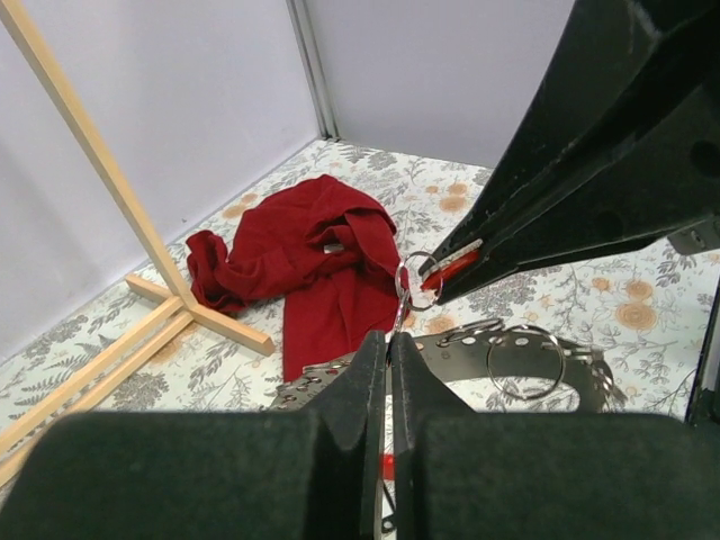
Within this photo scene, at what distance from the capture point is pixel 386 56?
0.825 m

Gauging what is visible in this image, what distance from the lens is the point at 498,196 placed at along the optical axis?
0.135m

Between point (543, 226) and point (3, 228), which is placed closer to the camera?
point (543, 226)

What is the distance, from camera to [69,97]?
0.435m

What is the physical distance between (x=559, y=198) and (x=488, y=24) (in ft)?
2.207

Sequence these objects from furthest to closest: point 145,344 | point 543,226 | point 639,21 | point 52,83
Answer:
point 145,344
point 52,83
point 543,226
point 639,21

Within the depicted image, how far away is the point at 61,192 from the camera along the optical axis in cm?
65.5

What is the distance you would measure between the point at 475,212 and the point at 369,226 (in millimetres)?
466

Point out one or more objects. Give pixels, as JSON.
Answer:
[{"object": "small split ring", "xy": [416, 281]}, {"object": "perforated metal strap", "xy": [578, 351]}]

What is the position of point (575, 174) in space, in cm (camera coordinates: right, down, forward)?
(5.3, -2.3, 11.5)

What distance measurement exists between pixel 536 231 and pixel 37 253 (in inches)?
27.40

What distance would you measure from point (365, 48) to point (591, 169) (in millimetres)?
817

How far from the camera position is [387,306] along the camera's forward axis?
0.555 metres

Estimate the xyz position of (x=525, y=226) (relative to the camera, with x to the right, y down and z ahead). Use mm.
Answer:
(46, -12, 130)

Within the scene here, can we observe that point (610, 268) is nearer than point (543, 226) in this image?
No

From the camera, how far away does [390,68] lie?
2.727ft

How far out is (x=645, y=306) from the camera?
1.583 feet

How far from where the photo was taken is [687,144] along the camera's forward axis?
0.264 ft
